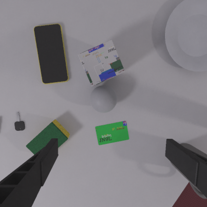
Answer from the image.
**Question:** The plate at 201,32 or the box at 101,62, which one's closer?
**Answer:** box

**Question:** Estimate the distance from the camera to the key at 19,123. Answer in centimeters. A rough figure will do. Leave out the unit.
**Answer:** 37

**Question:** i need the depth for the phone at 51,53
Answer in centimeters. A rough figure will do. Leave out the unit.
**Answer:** 35

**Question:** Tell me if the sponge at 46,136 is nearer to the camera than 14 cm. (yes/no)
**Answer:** No

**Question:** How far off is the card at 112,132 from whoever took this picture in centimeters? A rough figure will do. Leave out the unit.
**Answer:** 40

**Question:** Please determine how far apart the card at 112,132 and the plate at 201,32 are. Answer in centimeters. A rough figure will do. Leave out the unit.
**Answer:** 34

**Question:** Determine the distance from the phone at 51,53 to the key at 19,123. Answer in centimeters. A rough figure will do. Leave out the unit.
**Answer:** 20

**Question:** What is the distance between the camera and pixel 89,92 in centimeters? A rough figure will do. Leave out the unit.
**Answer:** 38

